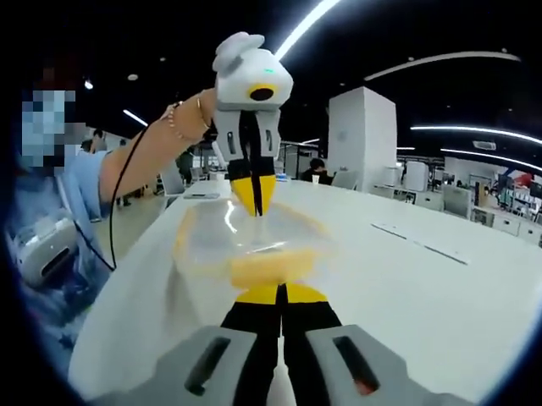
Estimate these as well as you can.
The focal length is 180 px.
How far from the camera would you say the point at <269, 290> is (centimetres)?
9.7
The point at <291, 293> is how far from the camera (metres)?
0.093
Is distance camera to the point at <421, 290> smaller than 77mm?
no
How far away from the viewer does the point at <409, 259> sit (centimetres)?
25.3
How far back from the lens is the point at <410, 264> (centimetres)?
23.5
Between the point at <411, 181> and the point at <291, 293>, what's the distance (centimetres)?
259.9
